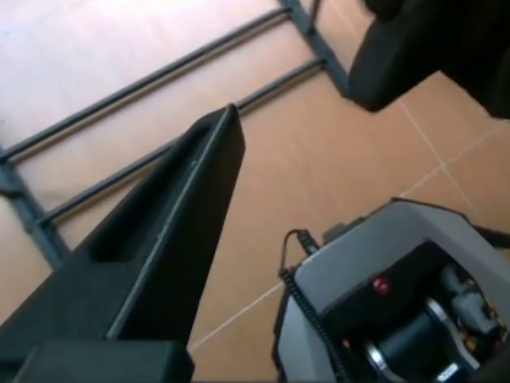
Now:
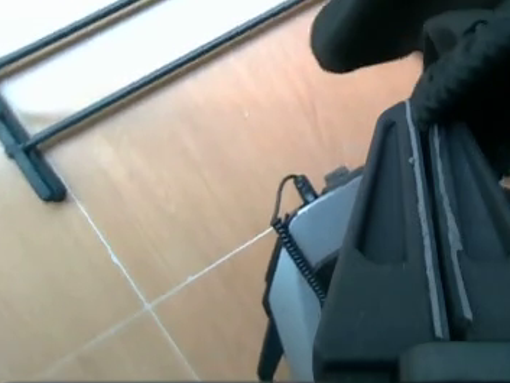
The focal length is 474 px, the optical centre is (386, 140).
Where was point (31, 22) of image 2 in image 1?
[51, 108]
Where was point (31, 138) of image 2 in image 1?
[46, 213]
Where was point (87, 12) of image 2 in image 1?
[102, 96]
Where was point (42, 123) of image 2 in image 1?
[58, 199]
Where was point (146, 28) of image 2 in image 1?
[156, 108]
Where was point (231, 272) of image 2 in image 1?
[237, 333]
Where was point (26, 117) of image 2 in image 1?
[43, 195]
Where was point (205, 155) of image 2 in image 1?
hidden
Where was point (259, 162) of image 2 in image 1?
[261, 225]
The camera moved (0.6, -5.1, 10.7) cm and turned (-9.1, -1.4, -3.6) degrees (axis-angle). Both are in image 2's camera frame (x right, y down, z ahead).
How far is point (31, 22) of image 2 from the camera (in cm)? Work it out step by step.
In image 1: (51, 108)
Lens distortion: too large to triangulate
Estimated depth ≈ 107.9 cm
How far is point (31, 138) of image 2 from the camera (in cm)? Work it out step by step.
In image 1: (46, 213)
Lens distortion: too large to triangulate
Estimated depth ≈ 106.7 cm
